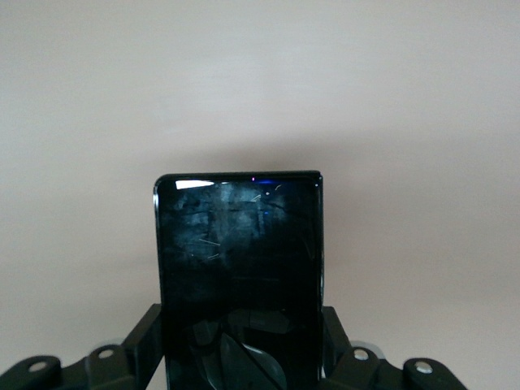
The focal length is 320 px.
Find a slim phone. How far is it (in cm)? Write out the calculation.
Location: (240, 235)
Endpoints: (160, 282), (322, 280)
Size in the image = √((322 - 160)² + (282 - 280)²) = 162 px
Real size ≈ 7.0 cm
Depth = focal length · real size / size in the image = 320 · 7.0 / 162 = 13.8 cm
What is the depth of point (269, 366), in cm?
13.5
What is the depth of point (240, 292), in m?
0.13
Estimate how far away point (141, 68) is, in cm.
26.4
